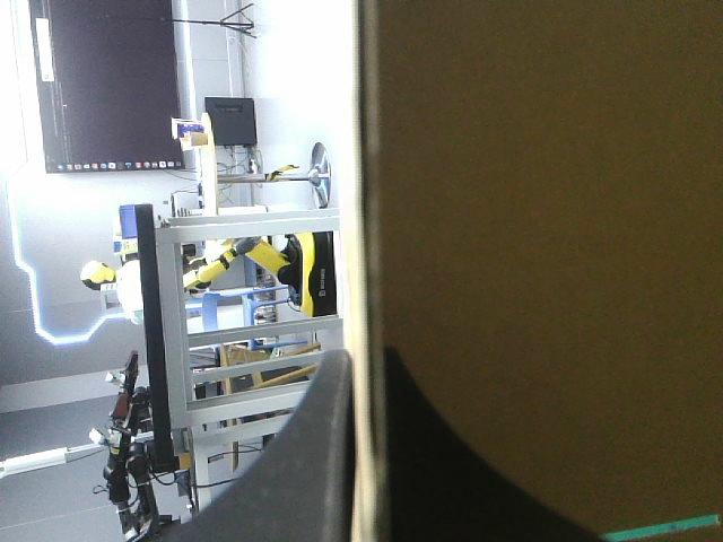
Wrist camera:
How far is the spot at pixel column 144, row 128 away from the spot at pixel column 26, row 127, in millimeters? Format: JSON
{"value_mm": 875}
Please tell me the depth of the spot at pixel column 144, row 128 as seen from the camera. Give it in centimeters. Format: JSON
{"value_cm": 486.6}
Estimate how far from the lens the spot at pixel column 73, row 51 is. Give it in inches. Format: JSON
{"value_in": 182.3}
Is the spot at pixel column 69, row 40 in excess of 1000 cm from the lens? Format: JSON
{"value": false}
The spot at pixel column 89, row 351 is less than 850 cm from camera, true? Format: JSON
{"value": true}
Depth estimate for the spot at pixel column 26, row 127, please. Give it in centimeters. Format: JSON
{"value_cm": 452.4}
